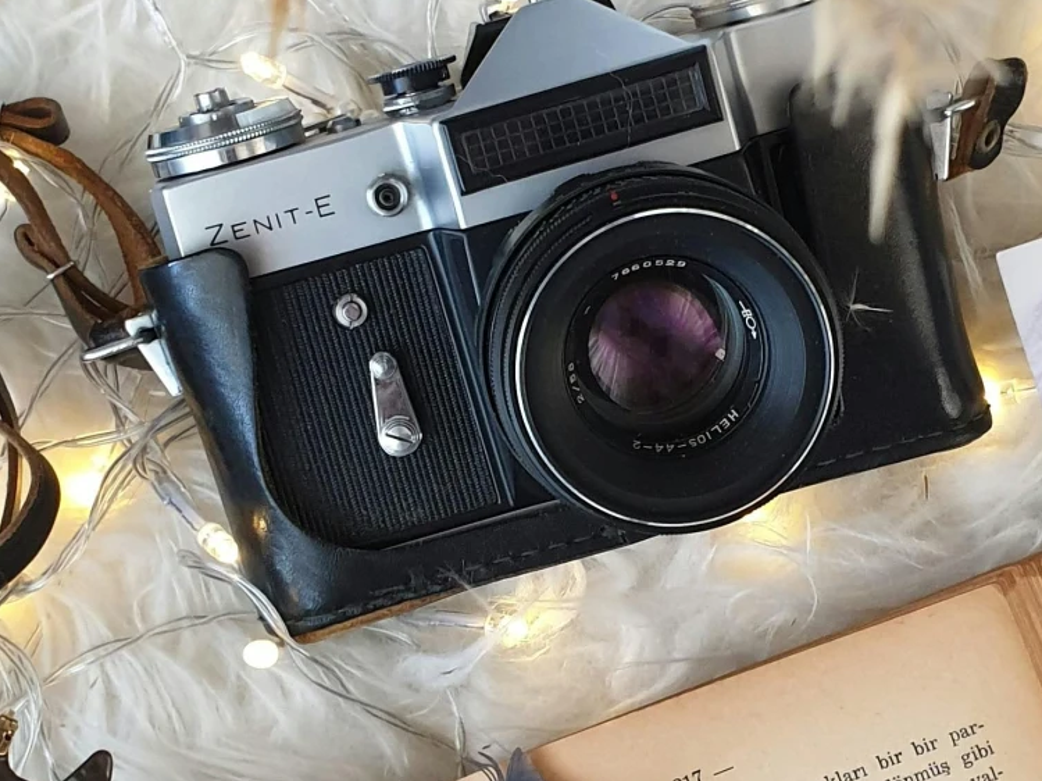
How long is the vintage film camera seen at x=555, y=300 at its longest point?
[A] 142 millimeters
[B] 85 millimeters
Answer: [A]
From this vantage point, how far off is the vintage film camera seen at x=555, y=300?
[A] 55 millimeters
[B] 106 millimeters
[C] 392 millimeters
[D] 204 millimeters
Answer: [C]
